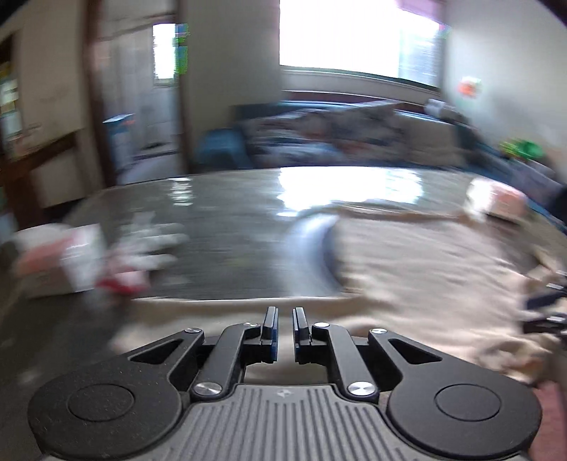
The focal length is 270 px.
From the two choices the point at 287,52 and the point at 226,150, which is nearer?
the point at 226,150

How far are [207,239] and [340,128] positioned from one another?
5.664ft

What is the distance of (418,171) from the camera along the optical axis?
647mm

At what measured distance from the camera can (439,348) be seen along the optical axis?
0.21 metres

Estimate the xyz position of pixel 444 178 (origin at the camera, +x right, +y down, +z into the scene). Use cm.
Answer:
(44.8, -19.9, 62.2)

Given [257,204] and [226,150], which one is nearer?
[257,204]

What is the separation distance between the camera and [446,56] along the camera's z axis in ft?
6.96

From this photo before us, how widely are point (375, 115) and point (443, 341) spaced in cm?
197.5

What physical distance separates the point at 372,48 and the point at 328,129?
161.9 centimetres

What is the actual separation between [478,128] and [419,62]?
1119 millimetres

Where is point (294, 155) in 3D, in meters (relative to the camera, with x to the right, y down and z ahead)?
(0.057, -0.579, 1.551)

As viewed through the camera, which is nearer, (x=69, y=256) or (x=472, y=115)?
(x=69, y=256)

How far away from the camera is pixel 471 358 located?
0.613ft

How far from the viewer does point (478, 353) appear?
0.19 m

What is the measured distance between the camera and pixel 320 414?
2.01 inches

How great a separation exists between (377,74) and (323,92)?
1.00 meters

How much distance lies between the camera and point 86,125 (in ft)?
4.93

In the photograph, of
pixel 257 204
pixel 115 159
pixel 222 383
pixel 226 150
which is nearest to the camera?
pixel 222 383

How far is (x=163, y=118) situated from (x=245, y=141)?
2685mm

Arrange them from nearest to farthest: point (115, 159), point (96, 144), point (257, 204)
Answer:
point (257, 204) < point (96, 144) < point (115, 159)

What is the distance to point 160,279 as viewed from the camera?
29.2cm

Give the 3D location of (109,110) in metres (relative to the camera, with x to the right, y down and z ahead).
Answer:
(-2.559, -2.024, 2.791)

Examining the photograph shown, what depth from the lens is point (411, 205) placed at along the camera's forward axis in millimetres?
465
